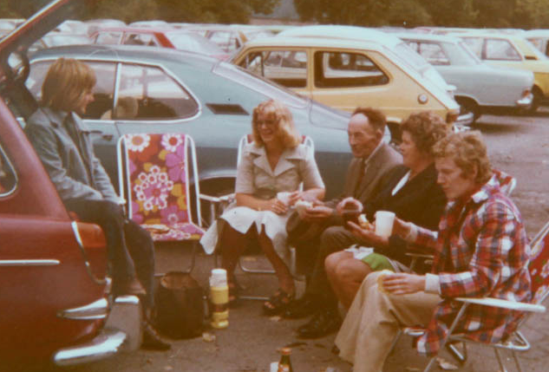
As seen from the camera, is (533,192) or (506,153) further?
(506,153)

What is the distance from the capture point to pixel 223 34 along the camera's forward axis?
19.1 m

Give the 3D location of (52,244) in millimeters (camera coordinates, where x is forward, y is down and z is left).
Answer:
(3588, 263, 988)

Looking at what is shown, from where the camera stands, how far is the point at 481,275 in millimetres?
3745

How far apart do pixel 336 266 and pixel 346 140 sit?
7.71 feet

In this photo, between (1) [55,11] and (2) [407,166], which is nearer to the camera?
(1) [55,11]

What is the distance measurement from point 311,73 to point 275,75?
1.44 feet

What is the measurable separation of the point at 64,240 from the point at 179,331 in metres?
1.56

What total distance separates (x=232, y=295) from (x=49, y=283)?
2294mm

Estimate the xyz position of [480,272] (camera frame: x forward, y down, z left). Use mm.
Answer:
(3745, 409, -973)

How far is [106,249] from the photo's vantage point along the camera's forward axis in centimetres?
395

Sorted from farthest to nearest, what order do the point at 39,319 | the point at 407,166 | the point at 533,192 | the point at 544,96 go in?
the point at 544,96
the point at 533,192
the point at 407,166
the point at 39,319

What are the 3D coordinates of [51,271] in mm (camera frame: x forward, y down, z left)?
(3587, 383, 992)

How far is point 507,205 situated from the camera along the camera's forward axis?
149 inches

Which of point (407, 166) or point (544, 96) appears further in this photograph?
point (544, 96)

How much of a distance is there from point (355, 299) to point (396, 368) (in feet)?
2.23

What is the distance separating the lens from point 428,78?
1011cm

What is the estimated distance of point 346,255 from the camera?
4666mm

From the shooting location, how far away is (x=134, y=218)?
5.99m

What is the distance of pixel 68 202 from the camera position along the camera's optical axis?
4482 millimetres

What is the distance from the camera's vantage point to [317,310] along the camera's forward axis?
5.16 m

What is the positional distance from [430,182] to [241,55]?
5554 mm

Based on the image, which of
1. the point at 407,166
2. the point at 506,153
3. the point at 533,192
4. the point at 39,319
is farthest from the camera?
the point at 506,153
